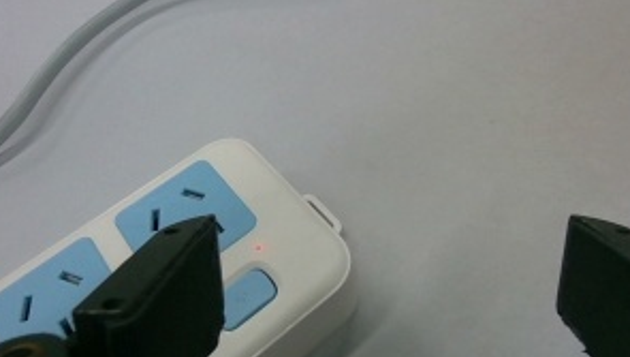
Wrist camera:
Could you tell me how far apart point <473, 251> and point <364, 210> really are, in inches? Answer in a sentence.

The distance from point <473, 251> to point <364, 210> is 1.7 in.

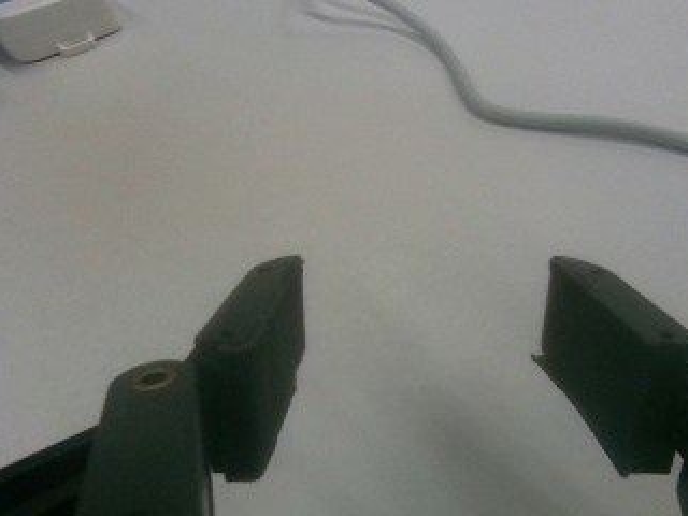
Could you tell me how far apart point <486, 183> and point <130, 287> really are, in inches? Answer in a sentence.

The distance from point <486, 183> to point <130, 287> is 5.8 in.

